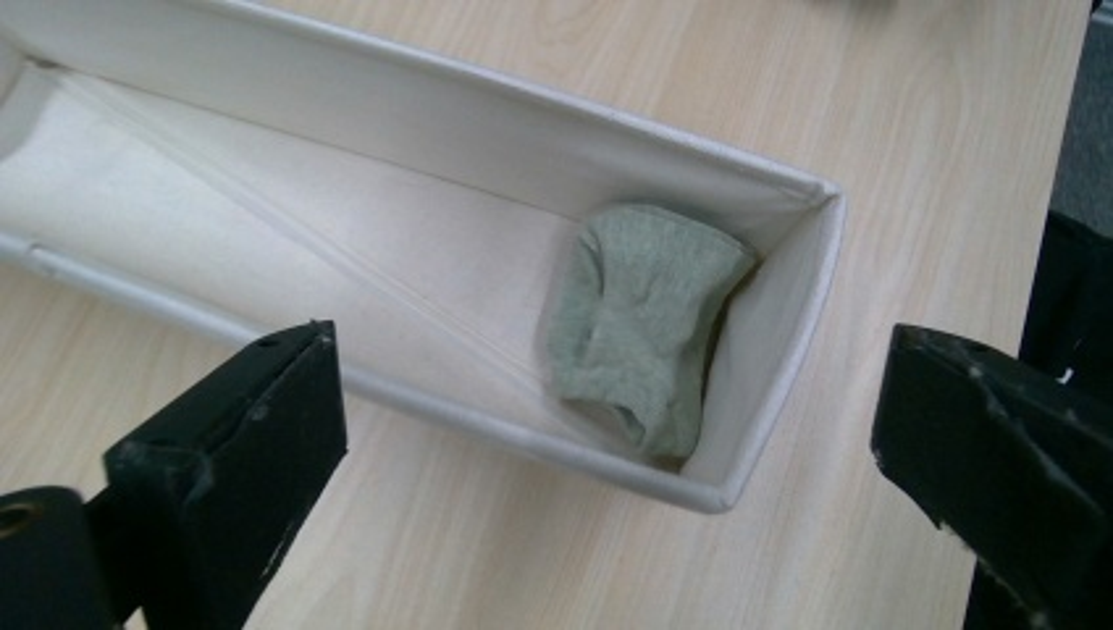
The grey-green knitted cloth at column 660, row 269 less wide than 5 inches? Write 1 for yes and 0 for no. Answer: 1
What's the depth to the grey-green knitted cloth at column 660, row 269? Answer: 7.8 inches or so.
